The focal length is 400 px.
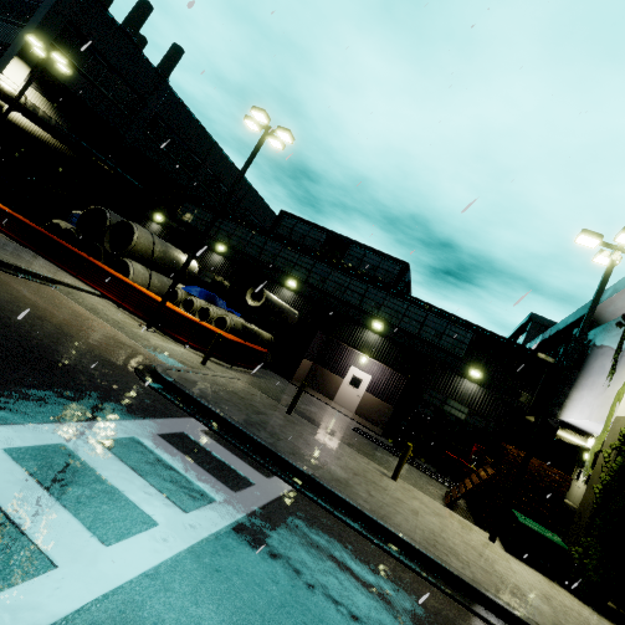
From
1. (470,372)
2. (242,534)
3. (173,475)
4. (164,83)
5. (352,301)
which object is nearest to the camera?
(242,534)

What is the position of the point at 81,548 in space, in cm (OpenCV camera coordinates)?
(-225, 230, 420)

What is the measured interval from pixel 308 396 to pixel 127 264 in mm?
11811

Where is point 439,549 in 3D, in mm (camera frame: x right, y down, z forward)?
(2699, 4992, 8535)

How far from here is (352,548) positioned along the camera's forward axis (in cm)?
720

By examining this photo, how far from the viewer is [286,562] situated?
576 cm

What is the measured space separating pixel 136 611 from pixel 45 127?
29.3 meters

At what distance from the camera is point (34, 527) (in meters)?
4.16

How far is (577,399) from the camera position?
17.4 meters

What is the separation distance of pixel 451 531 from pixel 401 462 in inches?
98.2

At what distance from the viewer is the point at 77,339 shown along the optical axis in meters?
10.8

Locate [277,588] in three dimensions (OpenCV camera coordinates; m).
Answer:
(-0.41, 3.37, 5.11)

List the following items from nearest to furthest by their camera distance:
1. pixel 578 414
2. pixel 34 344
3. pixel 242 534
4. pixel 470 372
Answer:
pixel 242 534, pixel 34 344, pixel 578 414, pixel 470 372

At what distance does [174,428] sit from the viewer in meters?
8.38

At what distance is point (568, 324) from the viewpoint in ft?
68.4

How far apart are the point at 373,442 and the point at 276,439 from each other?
926 cm

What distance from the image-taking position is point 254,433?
9732 mm

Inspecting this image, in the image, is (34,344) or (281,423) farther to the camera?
(281,423)

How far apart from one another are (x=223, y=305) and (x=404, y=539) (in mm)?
17934

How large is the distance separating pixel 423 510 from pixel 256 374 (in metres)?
11.0

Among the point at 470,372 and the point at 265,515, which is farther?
the point at 470,372

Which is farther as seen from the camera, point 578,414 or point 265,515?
point 578,414

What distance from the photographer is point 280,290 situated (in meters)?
25.6
